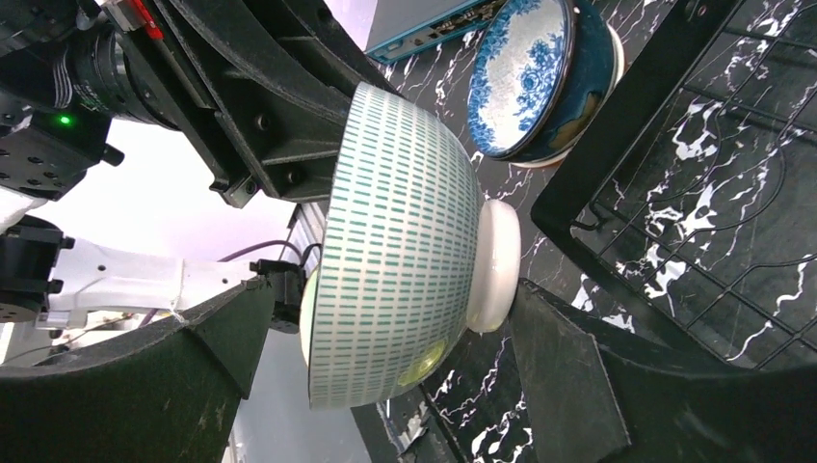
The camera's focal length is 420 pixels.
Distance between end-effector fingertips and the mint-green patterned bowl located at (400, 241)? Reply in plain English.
Distance from the fingertips to the mint-green patterned bowl located at (400, 241): 51 mm.
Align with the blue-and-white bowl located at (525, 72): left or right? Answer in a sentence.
From the hand's current position, the blue-and-white bowl located at (525, 72) is to the right.
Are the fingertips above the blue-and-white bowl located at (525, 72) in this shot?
No.
